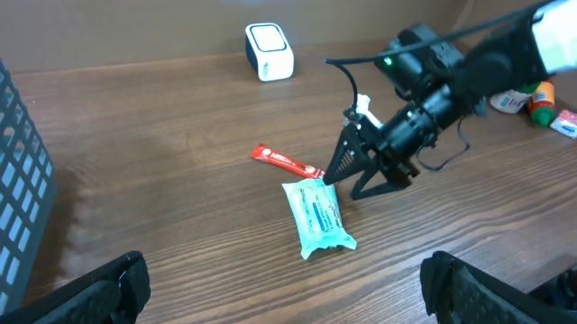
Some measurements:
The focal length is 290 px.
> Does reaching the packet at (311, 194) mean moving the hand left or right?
right
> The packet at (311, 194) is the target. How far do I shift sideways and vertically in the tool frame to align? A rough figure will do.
0.03 m to the right, 0.16 m down
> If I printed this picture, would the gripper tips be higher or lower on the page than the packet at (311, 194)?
lower
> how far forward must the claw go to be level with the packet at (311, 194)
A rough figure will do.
approximately 0.30 m
